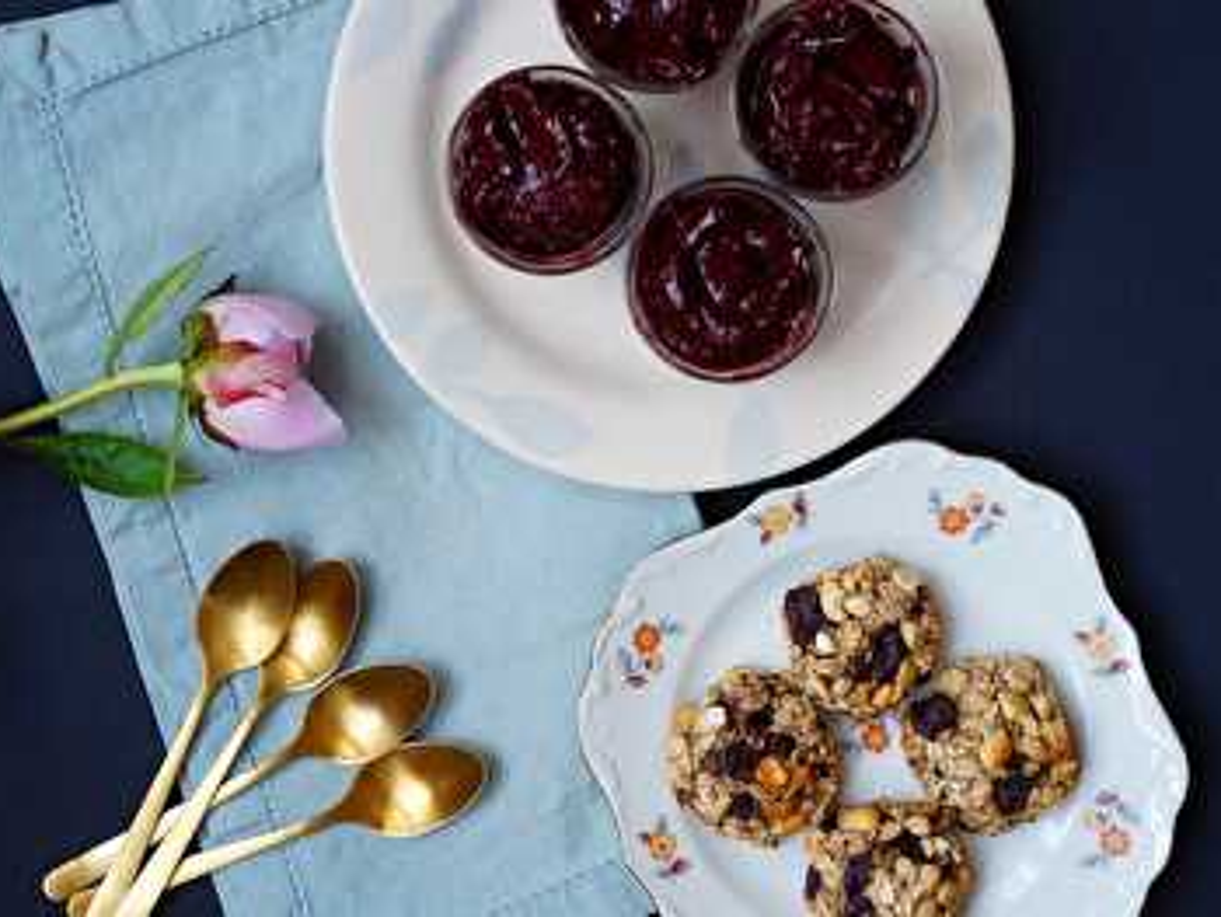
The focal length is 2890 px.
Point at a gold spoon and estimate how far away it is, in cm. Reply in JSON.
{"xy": [322, 737], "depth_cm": 92.4}
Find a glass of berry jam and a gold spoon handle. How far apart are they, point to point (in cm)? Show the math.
Glass of berry jam: at (549, 169), depth ≈ 86.8 cm
Gold spoon handle: at (113, 845), depth ≈ 92.7 cm
Gap in the image plane ≈ 25.3 cm
Depth gap = 92.7 − 86.8 = 5.9 cm
Total distance = √(gap in the image plane² + depth gap²) = √(25.3² + 5.9²) = 26.0 cm
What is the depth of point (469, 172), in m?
0.88
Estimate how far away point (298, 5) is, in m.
0.92
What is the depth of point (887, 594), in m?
0.92
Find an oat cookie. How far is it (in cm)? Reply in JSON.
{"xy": [755, 758], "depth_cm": 91.5}
